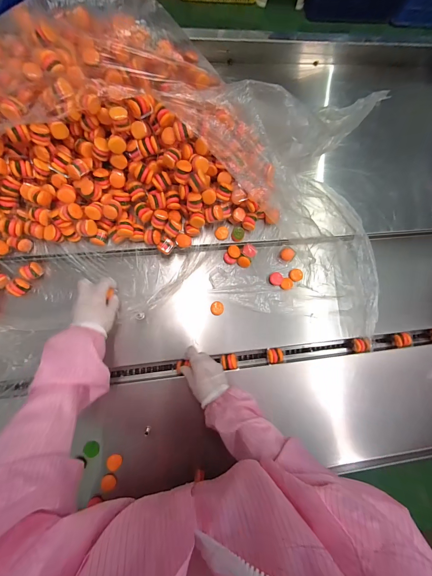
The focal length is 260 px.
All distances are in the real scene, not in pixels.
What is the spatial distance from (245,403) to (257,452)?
7.5 cm

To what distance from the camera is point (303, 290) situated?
23.16 inches

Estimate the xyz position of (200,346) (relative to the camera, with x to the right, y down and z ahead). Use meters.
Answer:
(-0.033, 0.125, 0.554)

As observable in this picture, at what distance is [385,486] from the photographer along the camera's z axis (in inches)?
55.09

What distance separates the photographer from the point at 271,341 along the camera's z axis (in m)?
0.565

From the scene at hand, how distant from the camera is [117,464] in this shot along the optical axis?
1.633ft

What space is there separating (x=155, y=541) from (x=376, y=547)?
0.625 feet

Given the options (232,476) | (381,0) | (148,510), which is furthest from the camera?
(381,0)

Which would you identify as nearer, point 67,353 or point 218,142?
point 67,353

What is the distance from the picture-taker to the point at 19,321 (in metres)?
0.518

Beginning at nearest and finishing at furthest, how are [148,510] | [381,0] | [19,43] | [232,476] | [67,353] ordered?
[148,510]
[232,476]
[67,353]
[19,43]
[381,0]

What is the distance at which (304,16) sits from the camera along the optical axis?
165.4cm

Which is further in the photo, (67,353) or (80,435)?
(80,435)

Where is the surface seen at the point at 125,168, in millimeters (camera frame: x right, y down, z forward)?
(-175, -231, 502)

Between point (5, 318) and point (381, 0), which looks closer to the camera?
point (5, 318)

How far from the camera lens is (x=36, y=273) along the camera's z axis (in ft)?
1.701

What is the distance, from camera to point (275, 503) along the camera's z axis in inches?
10.17

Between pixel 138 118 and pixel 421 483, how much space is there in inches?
78.63

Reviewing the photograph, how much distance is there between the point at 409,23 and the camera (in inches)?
64.69

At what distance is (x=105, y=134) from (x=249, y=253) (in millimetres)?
363

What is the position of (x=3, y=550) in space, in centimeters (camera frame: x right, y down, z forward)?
(-17.6, 21.7, 21.5)

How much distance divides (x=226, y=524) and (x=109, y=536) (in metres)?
0.112

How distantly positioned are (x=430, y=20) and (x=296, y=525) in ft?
8.754
